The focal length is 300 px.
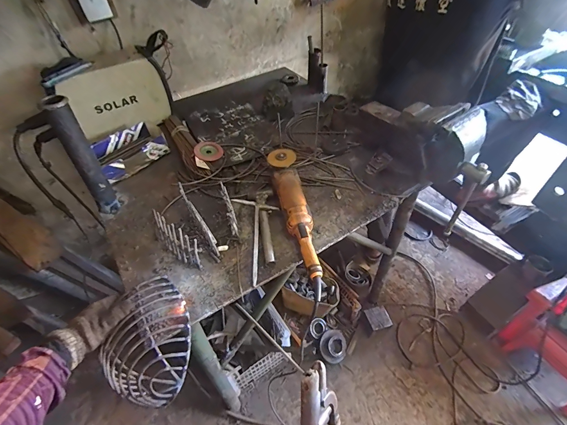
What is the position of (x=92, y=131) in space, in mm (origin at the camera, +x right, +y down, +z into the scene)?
(-604, -256, 955)

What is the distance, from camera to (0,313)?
960 mm

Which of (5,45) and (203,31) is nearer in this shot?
(5,45)

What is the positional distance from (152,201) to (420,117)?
0.717 m

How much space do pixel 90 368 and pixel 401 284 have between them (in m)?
1.548

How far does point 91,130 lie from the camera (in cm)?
95.3

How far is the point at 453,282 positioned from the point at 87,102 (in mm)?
1762

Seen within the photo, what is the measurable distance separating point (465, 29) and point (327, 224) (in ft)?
1.780

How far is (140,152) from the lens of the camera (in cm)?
88.7

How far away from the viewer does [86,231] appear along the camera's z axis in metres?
1.357

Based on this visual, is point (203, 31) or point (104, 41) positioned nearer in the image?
point (104, 41)

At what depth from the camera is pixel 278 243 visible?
0.709 m

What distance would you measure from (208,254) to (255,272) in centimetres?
13.2

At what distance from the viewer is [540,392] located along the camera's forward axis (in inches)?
50.04

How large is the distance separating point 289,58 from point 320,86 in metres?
0.327

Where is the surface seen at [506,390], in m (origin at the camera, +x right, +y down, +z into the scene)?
(0.905, 0.723, 1.221)

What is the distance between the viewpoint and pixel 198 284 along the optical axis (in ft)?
2.091

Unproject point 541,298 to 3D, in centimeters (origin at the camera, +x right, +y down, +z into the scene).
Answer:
(103.7, 34.7, 121.2)

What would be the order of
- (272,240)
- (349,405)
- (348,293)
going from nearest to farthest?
(272,240) → (349,405) → (348,293)

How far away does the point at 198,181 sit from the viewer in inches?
33.01

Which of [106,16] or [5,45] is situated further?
[106,16]

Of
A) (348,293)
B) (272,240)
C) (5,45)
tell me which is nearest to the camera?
(272,240)

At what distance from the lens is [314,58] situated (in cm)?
113.4
